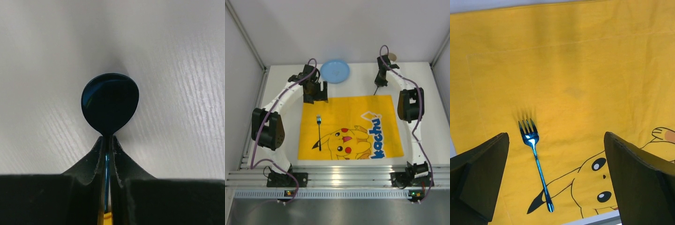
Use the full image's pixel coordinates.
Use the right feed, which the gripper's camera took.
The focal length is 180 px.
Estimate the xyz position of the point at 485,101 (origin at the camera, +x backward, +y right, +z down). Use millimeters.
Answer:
(-226, -97, -14)

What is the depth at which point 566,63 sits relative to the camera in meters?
0.231

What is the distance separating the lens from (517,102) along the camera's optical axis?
0.237m

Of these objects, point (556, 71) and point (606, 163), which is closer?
point (556, 71)

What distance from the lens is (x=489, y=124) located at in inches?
9.47

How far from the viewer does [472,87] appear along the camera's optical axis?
0.706 ft

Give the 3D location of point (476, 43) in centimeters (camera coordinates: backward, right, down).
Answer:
(-19.7, -9.4, -7.6)

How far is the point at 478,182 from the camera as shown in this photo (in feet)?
0.297

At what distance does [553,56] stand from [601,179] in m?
0.237

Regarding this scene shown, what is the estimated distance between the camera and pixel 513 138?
10.17 inches

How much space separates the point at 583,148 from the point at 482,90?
6.90 inches

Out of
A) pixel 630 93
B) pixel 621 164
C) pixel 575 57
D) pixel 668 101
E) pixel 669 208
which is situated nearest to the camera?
pixel 669 208

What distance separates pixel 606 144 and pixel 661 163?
6.0 centimetres

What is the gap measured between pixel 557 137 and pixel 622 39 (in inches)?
6.30

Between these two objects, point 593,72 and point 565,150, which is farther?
point 565,150

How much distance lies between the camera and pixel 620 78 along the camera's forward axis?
25.9 centimetres

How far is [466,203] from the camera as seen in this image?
7.9 cm
